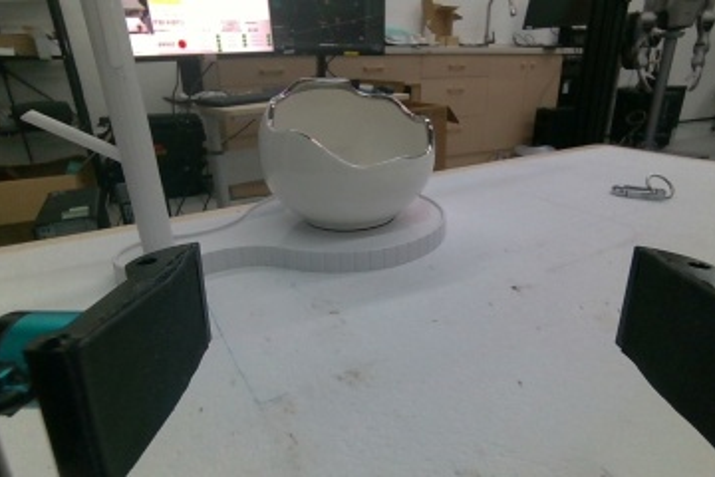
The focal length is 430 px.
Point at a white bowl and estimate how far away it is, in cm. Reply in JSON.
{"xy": [344, 142], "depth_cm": 37.3}
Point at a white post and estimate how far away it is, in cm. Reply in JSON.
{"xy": [126, 114], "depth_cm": 25.2}
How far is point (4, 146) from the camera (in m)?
2.40
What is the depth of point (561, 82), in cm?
348.0
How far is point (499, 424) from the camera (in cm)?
17.2
